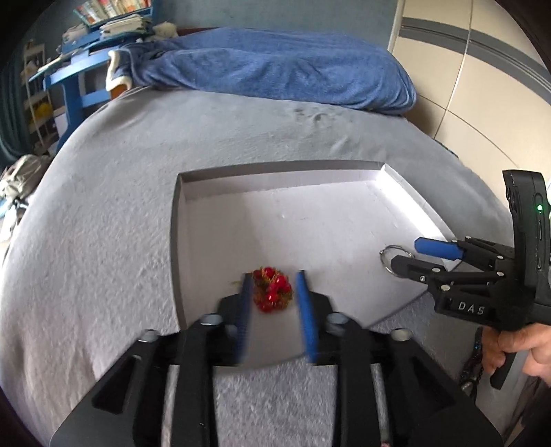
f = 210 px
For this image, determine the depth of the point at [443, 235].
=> 20.9 centimeters.
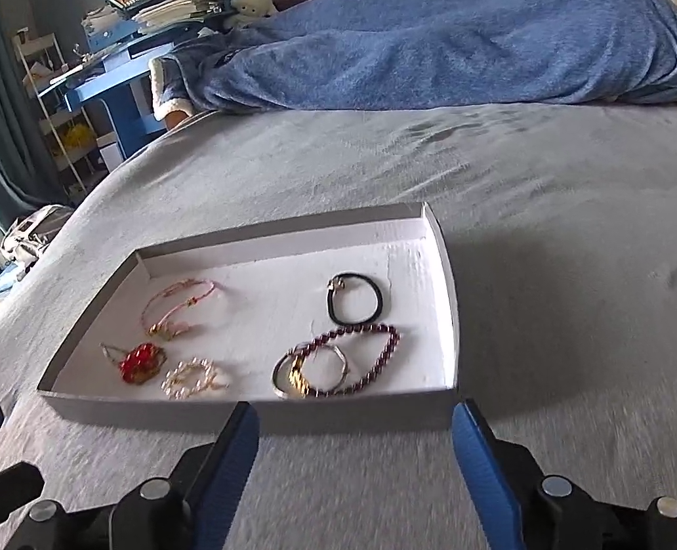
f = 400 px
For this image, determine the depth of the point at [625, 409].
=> 17.3 centimeters.
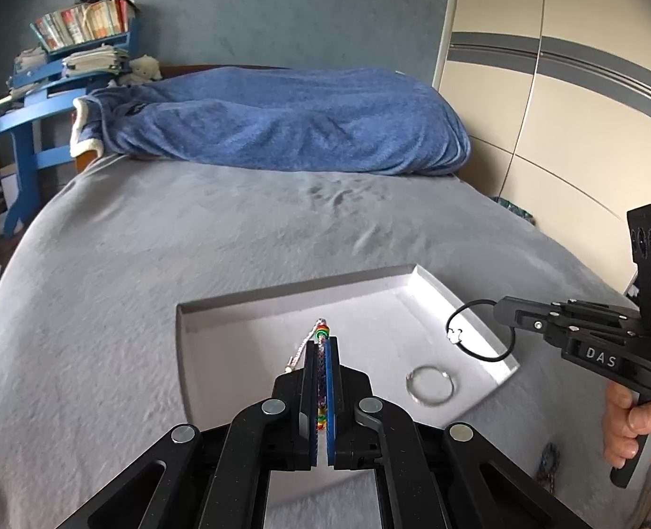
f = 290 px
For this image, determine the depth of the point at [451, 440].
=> 6.0 centimeters.
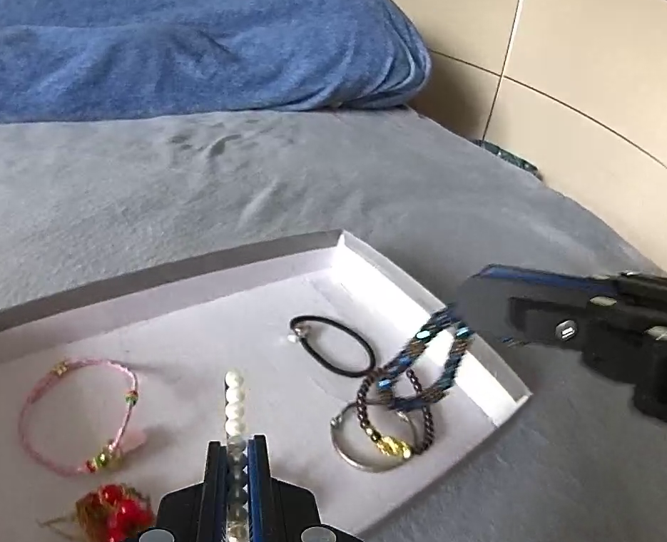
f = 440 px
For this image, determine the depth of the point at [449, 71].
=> 159.4 centimeters.
